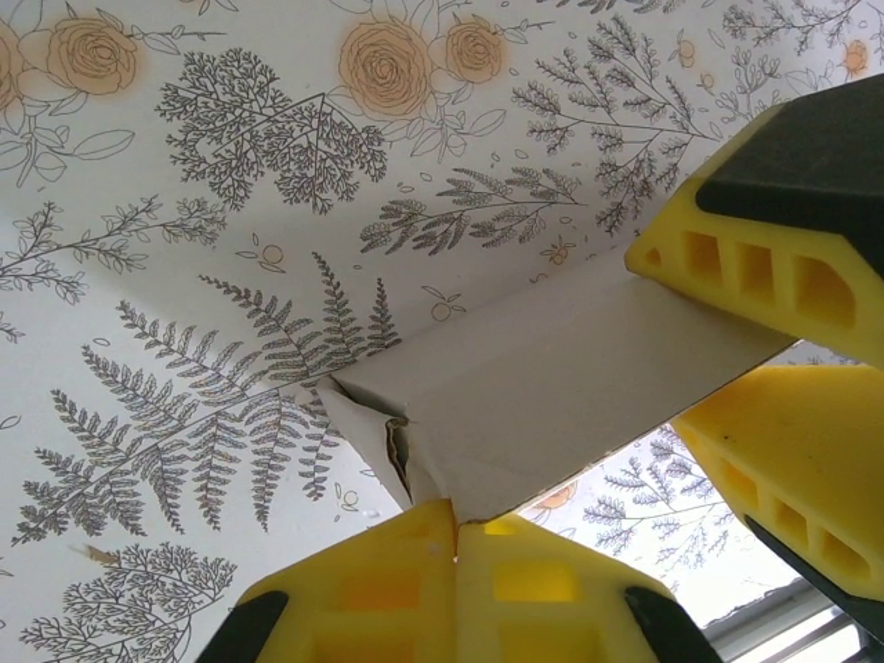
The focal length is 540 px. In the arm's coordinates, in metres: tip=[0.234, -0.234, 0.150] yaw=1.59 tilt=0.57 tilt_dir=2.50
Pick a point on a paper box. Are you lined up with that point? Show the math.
Paper box: pixel (495, 406)
Spot straight below the gripper: (339, 420)
Offset right in the image: about 0.008 m
Offset up in the image: about 0.021 m
Image right, in the arm's axes = (cos(yaw), sin(yaw)) = (cos(1.59), sin(1.59)) = (-0.019, 1.000)
Image up, in the arm's axes = (-sin(yaw), cos(yaw)) = (-1.000, -0.019)
Move = offset right * image right + offset up * image up = 0.008 * (-0.019, 1.000) + 0.021 * (-1.000, -0.019) = (-0.021, 0.008) m
Goal = tip + move = (0.234, -0.234) + (-0.021, 0.008) = (0.213, -0.226) m
Length of the move = sqrt((-0.021)^2 + 0.008^2) = 0.022 m
Lined up (within 0.02 m)? 0.022 >= 0.02, so no
